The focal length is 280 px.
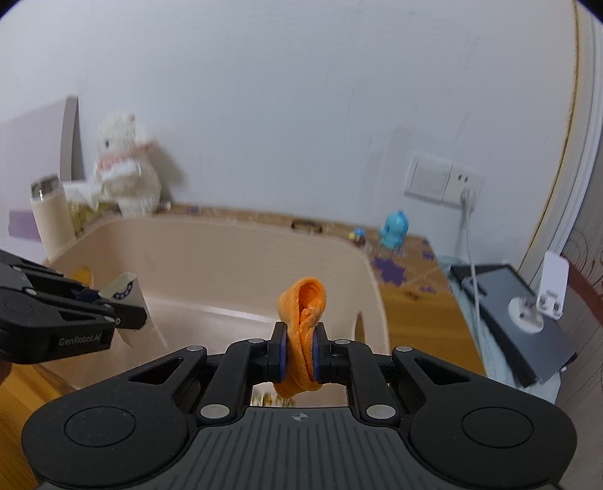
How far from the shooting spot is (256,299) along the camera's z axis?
323mm

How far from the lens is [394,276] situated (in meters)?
0.446

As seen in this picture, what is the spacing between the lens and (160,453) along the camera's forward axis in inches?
1.56

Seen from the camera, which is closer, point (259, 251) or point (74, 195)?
point (259, 251)

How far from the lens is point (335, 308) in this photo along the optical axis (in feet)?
0.974

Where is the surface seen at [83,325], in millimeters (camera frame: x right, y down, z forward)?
(-117, 33, 115)

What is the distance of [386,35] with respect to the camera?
362 millimetres

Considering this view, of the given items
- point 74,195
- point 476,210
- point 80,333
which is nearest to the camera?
point 80,333

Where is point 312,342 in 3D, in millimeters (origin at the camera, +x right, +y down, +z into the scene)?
(5, 33, 116)

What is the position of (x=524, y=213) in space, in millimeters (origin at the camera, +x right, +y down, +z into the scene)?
(546, -124, 518)

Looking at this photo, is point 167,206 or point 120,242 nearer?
point 120,242

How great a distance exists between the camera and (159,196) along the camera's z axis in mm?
537

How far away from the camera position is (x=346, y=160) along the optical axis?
0.515m

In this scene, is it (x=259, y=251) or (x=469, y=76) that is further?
(x=469, y=76)

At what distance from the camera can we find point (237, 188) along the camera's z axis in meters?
0.567

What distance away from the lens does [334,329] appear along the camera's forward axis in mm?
302

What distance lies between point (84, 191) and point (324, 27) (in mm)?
519

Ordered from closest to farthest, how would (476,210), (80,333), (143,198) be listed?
(80,333) → (143,198) → (476,210)

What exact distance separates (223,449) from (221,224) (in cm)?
25.6

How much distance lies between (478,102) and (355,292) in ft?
1.571

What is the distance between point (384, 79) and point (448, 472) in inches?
21.56

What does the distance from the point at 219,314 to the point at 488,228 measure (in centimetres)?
60.7

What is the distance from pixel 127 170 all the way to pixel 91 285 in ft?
0.920
